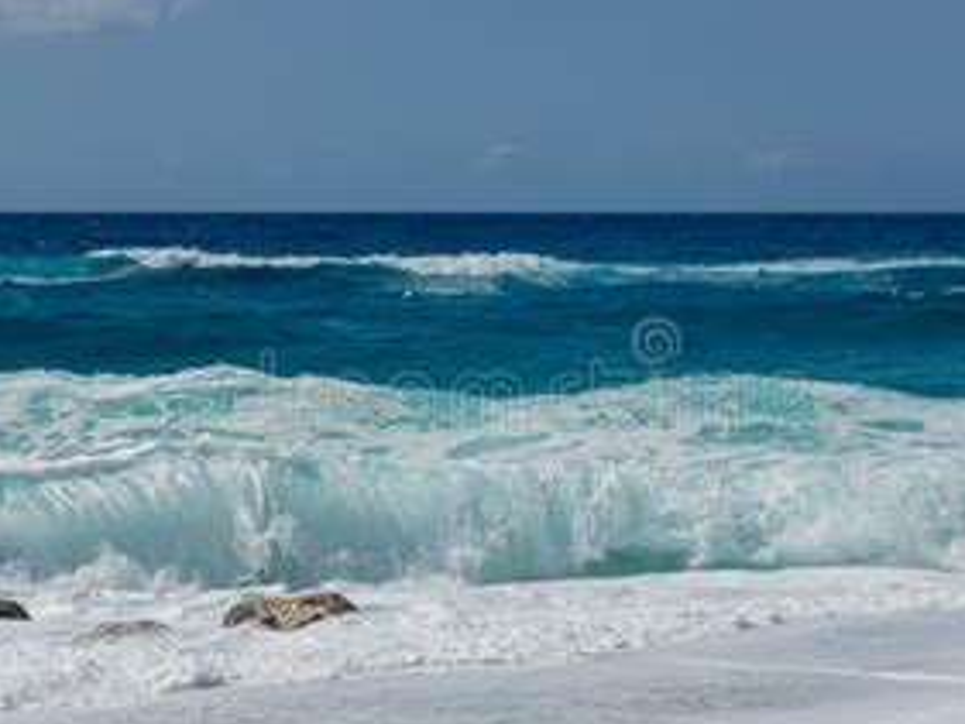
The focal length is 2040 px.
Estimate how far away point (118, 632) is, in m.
8.547
